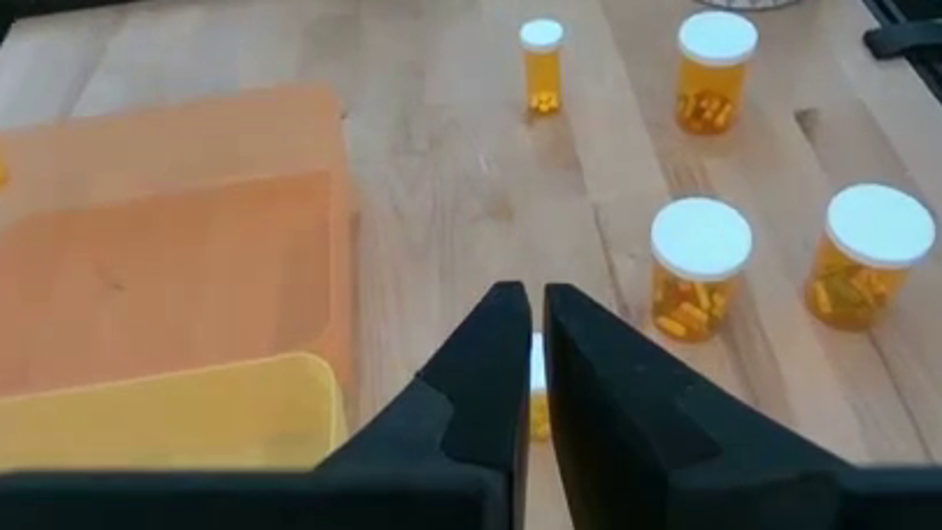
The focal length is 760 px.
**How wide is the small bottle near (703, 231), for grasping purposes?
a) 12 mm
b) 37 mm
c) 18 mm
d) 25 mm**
b) 37 mm

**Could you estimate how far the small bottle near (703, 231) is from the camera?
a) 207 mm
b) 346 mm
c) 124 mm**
b) 346 mm

